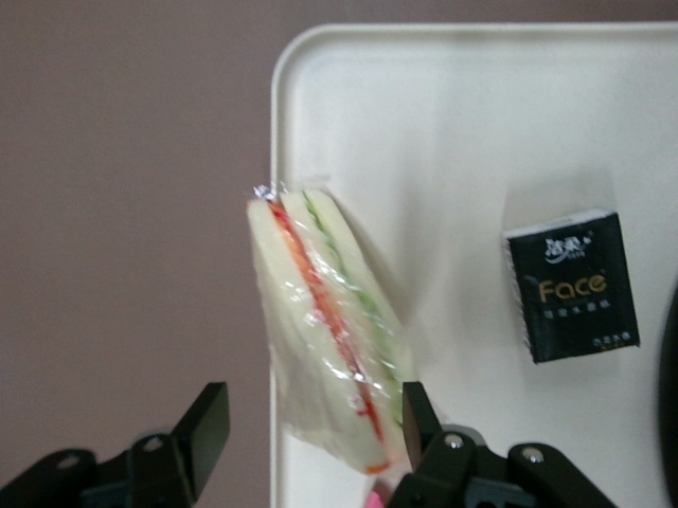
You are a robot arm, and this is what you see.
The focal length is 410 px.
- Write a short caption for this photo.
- Wrapped sandwich between gripper jaws
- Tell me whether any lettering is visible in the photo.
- Yes, there is lettering in view.
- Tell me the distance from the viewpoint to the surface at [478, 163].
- 224 mm
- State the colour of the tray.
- The tray is white.
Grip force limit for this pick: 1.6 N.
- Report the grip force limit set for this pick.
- 1.6 N
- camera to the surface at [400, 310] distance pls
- 246 mm
